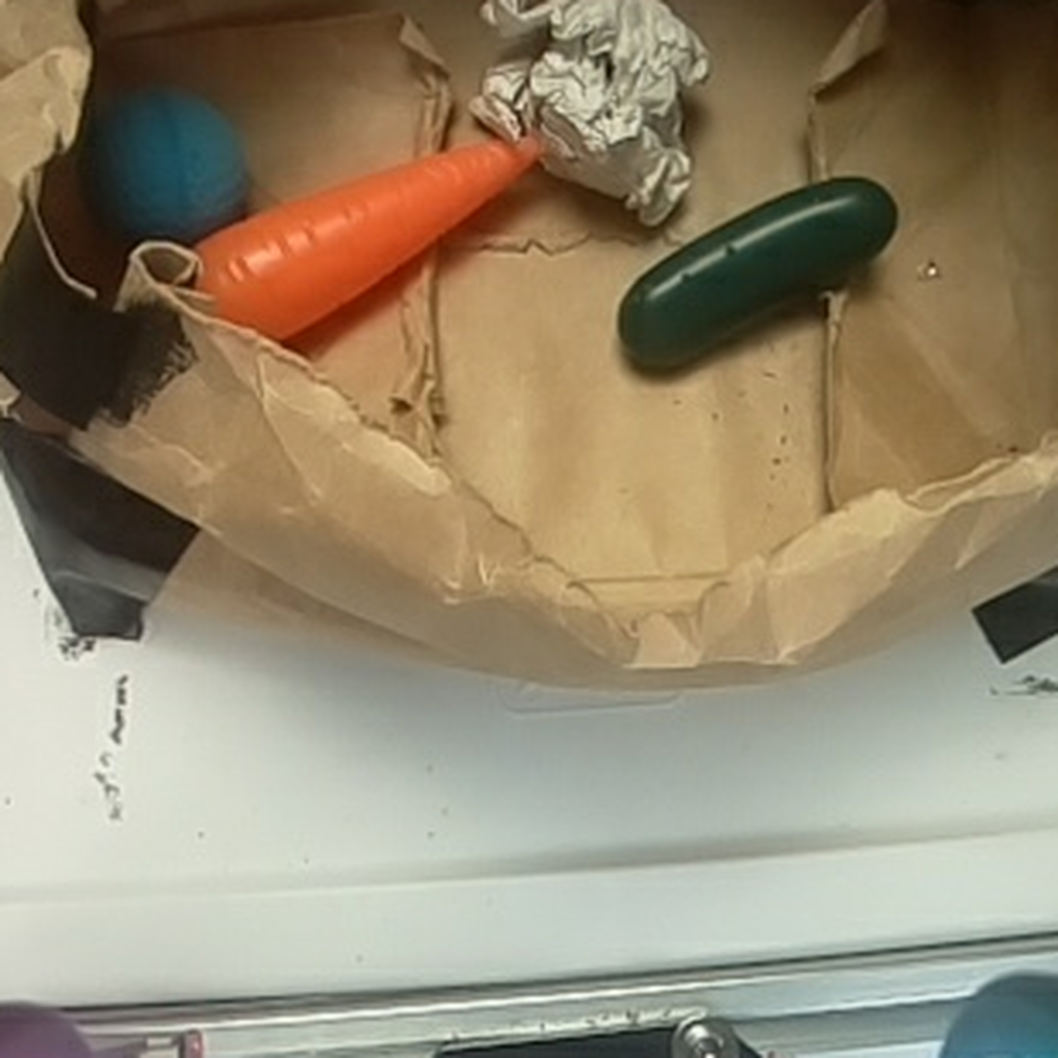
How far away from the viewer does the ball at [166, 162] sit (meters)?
0.27 m from the camera.

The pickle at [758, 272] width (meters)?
It measures about 0.03 m.

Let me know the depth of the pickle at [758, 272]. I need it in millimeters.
Maybe 269 mm.

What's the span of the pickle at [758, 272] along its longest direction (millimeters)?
Maybe 72 mm.

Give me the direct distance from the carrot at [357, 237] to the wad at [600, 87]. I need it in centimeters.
Approximately 7 cm.

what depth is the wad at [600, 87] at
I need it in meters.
Roughly 0.26 m.

